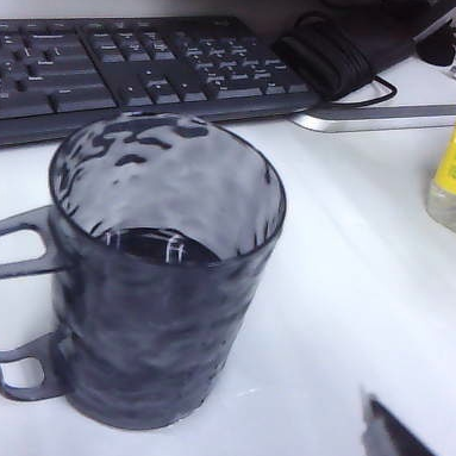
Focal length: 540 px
Say how far the tool tip is from the cup. Use cm. Digits only.

5.6

